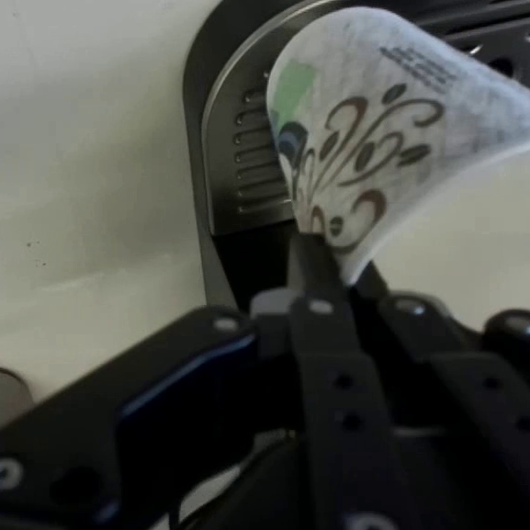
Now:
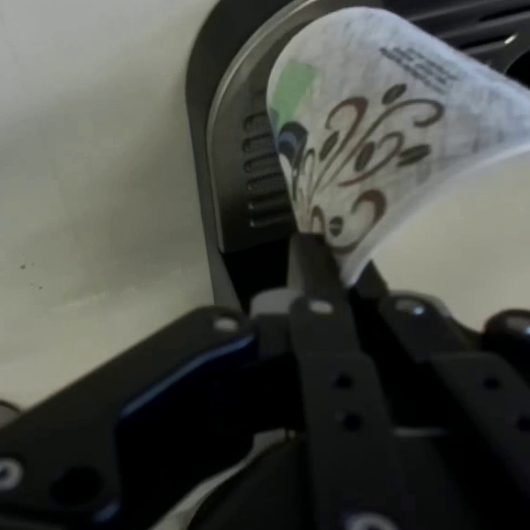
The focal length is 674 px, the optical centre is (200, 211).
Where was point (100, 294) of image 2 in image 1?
[98, 272]
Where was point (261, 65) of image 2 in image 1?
[251, 67]
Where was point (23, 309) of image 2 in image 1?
[26, 283]
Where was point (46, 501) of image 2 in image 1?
on the gripper
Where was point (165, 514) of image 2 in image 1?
on the gripper
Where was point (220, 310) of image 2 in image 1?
on the gripper
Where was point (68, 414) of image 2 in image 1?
on the gripper
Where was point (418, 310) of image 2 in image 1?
on the gripper
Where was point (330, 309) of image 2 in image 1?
on the gripper
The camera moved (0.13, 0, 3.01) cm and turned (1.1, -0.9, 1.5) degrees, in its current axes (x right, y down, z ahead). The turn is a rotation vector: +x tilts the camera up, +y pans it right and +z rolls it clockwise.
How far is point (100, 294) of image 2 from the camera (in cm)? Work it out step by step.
Match in image 1: (98, 272)
Lens distortion: small
Without the rotation = (98, 272) rotated by (-1.1, 0.9, -1.5) degrees = (110, 287)
Disparity in x = 110 - 100 = 10 px
Pixels from centre = 110 - 200 = -90 px
Depth = (focal length · move right - pixels from centre · move ahead) / disparity = (674 · 0.13 - (-90) · 3.01) / 10 = (87.62 - (-270.9)) / 10 = 358.52 / 10 = 35.9 cm
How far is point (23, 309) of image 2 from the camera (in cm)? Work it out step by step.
Match in image 1: (26, 283)
Lens distortion: small
Without the rotation = (26, 283) rotated by (-1.1, 0.9, -1.5) degrees = (39, 300)
Disparity in x = 39 - 23 = 16 px
Pixels from centre = 39 - 200 = -161 px
Depth = (focal length · move right - pixels from centre · move ahead) / disparity = (674 · 0.13 - (-161) · 3.01) / 16 = (87.62 - (-484.61)) / 16 = 572.23 / 16 = 35.8 cm
